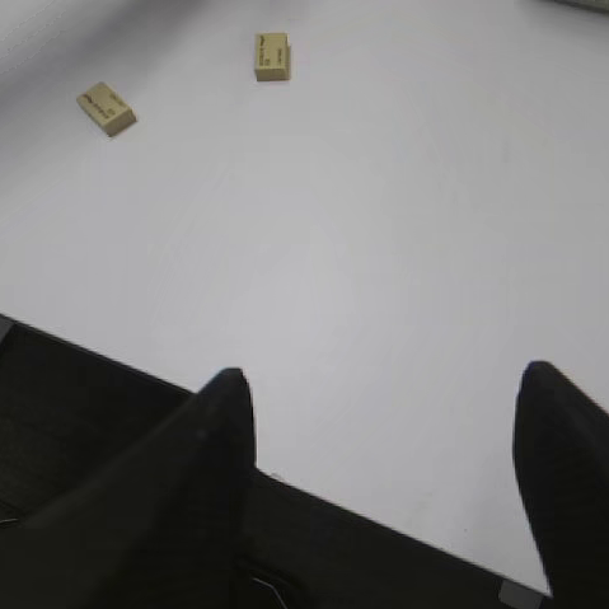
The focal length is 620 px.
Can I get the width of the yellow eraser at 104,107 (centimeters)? 2.2 centimetres
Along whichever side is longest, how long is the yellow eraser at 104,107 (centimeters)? 3.3 centimetres
